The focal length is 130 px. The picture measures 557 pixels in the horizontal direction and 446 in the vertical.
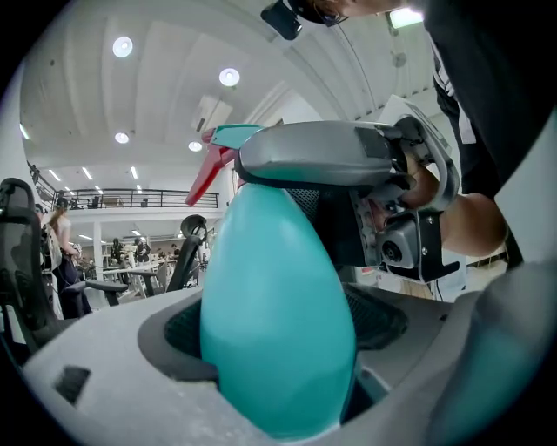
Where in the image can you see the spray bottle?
(274, 305)

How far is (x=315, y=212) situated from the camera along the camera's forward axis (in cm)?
11.5
